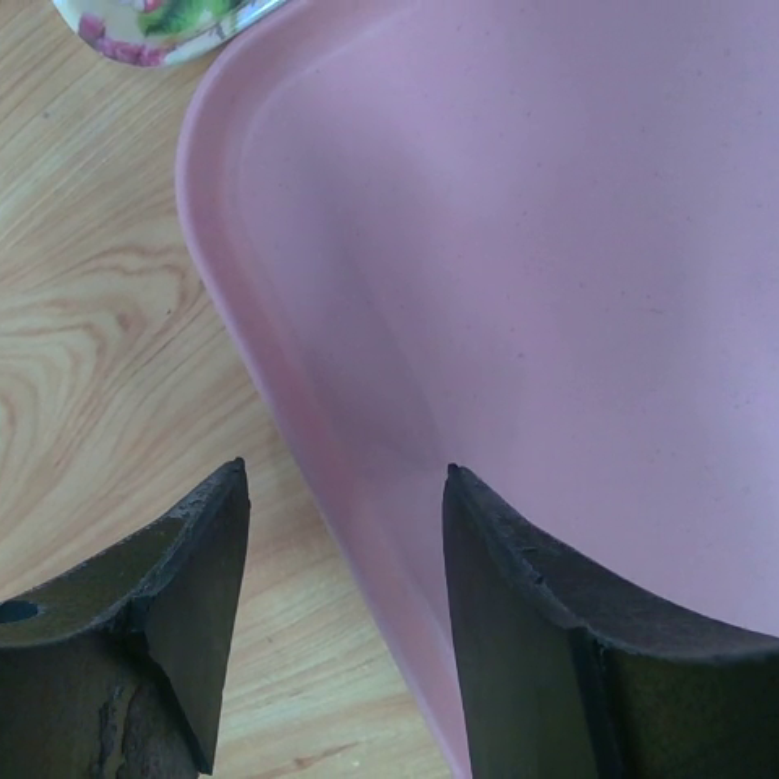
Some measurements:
Question: How far forward must the end effector still travel before its fingertips come level with the pink tray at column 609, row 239? In cm, please. Round it. Digits only.
Answer: 3

Question: Is the pink tray sitting left or right of the fingertips?
Answer: right

